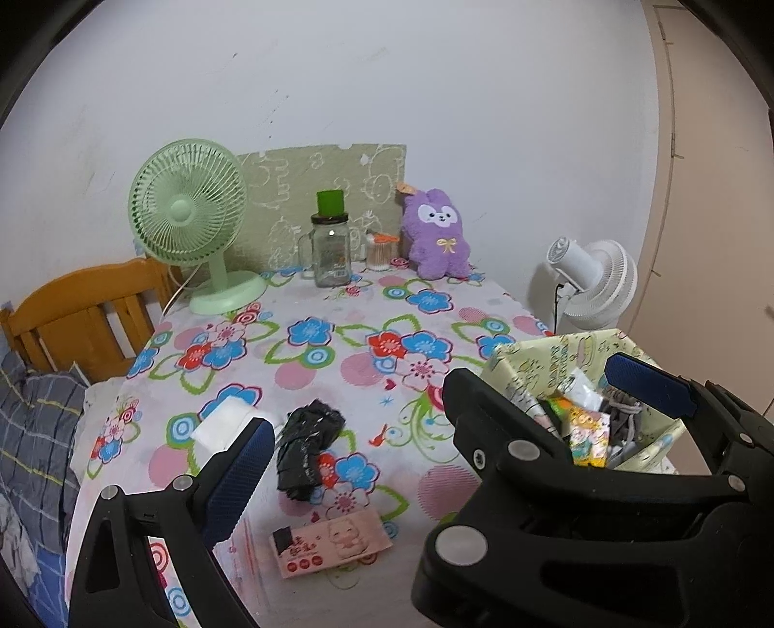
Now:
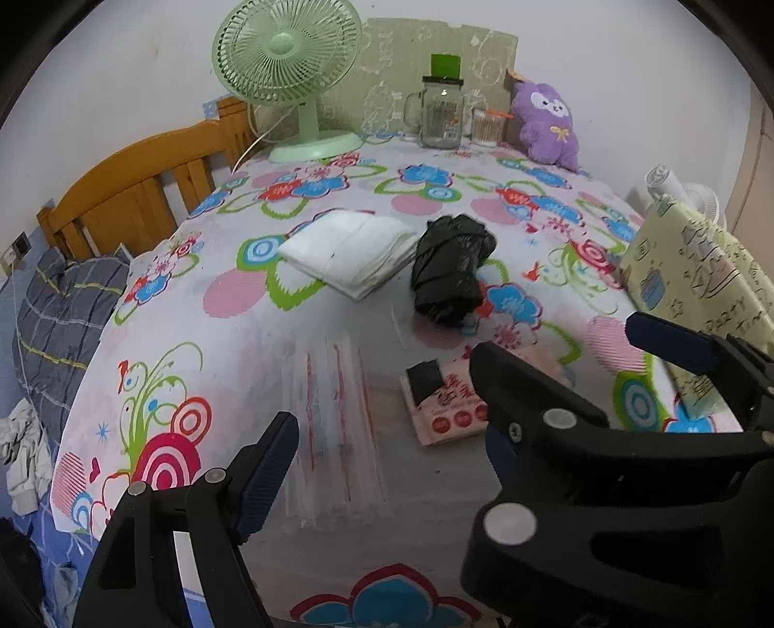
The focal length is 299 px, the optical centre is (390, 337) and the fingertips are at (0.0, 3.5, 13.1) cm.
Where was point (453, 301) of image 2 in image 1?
[297, 488]
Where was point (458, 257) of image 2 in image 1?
[300, 455]
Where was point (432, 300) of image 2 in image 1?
[284, 486]
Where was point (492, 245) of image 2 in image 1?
[338, 425]
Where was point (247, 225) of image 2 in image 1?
[170, 398]
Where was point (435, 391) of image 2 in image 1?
[288, 547]
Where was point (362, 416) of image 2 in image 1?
[247, 562]
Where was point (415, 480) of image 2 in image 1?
[281, 596]
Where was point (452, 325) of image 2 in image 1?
[302, 499]
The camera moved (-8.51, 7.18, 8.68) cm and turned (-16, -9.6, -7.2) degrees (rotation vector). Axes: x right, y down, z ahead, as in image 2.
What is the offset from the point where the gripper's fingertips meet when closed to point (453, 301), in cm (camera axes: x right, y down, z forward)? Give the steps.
Match in image 1: (297, 488)
Lens distortion: too large to triangulate
Estimated depth ≈ 16.9 cm
Right of the camera ≈ 3.7 cm
Down from the camera ≈ -2.1 cm
From the fingertips = (right, down, depth) − fingertips = (3.7, -2.1, 16.9) − (0.0, 3.5, 13.1) = (3.7, -5.6, 3.8) cm
Would the fingertips close on that exact spot? no
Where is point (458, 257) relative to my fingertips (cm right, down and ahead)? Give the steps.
Match in image 1: (300, 455)
Lens distortion: too large to triangulate
Estimated depth ≈ 17.5 cm
Right of the camera ≈ 4.2 cm
Down from the camera ≈ -4.9 cm
From the fingertips = (right, down, depth) − fingertips = (4.2, -4.9, 17.5) − (0.0, 3.5, 13.1) = (4.2, -8.4, 4.4) cm
Would the fingertips close on that exact spot? no
